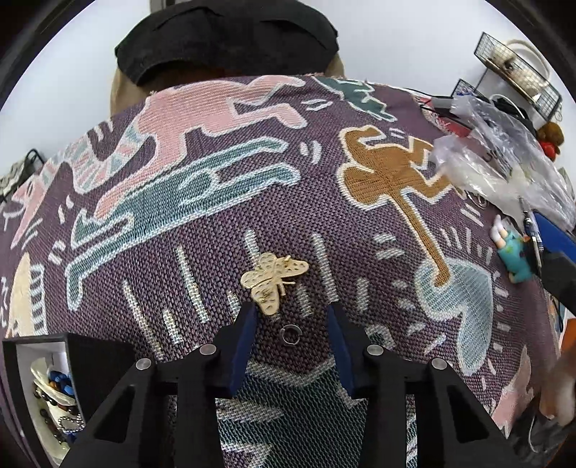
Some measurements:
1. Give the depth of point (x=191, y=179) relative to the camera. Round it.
17 centimetres
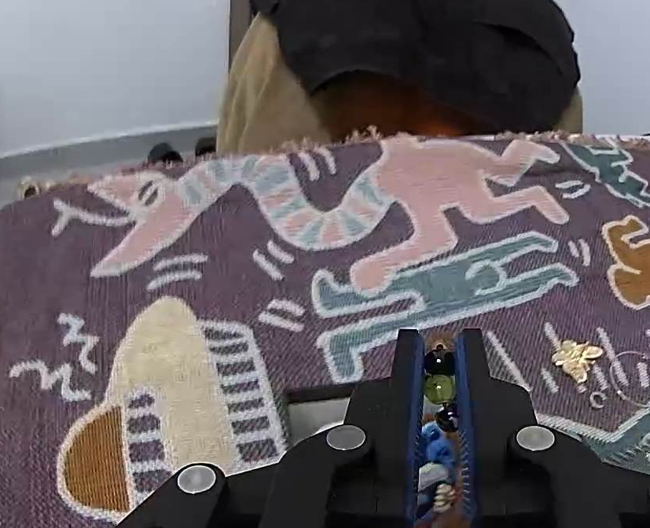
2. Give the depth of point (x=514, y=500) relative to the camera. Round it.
7 centimetres
